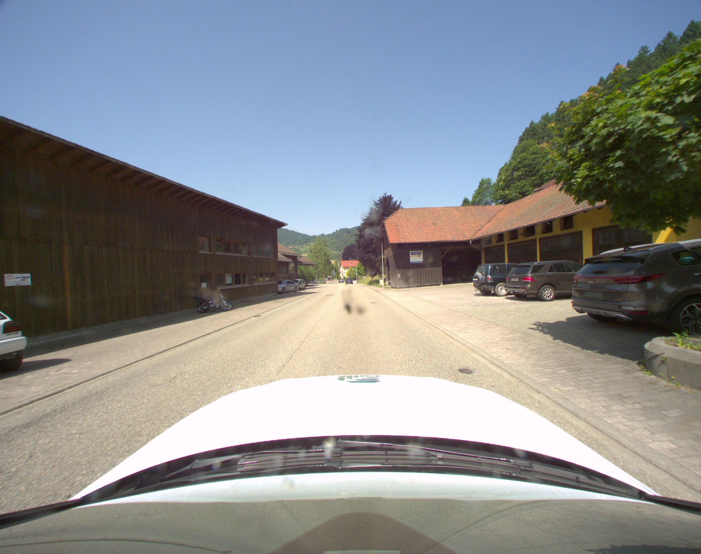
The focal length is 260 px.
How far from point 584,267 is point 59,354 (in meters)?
12.8

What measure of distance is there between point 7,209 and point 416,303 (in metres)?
15.8

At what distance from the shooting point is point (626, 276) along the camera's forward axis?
477 cm

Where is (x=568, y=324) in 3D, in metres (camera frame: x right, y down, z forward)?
(5.00, 1.14, 6.15)

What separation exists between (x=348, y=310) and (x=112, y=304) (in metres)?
10.4

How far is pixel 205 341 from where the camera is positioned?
7.14m

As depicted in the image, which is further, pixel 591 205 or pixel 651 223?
pixel 651 223

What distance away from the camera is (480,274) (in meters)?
15.0

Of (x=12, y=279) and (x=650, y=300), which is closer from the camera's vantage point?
(x=650, y=300)

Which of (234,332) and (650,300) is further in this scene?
(234,332)

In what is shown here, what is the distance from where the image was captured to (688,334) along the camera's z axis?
356cm

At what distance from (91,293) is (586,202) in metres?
15.9

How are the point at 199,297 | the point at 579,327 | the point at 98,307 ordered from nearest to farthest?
1. the point at 579,327
2. the point at 98,307
3. the point at 199,297

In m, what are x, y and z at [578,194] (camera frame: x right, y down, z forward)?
(3.26, -1.16, 3.83)

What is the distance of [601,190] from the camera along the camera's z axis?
347 cm

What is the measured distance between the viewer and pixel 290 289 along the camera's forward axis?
1150 inches

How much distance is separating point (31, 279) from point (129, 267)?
334cm

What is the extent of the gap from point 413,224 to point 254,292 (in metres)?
17.2

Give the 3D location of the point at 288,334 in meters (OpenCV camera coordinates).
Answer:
(-1.82, 1.59, 7.14)

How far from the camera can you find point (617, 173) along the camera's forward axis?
3.11 meters

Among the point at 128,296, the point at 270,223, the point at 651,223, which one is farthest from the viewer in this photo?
the point at 270,223

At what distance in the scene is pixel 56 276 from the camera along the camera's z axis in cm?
976

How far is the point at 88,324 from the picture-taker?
1066 cm
